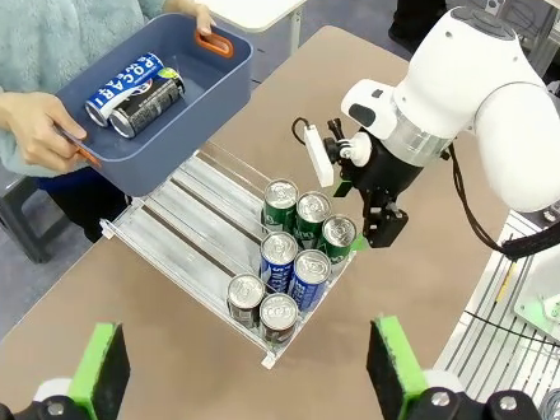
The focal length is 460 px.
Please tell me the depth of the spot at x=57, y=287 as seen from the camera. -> ~733 mm
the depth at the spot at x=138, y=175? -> ~579 mm
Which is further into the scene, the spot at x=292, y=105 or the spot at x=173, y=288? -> the spot at x=292, y=105
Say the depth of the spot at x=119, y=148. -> ~637 mm
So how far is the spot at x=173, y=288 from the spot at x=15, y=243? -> ~1333 mm
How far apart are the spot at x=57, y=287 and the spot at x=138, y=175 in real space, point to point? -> ~313 mm
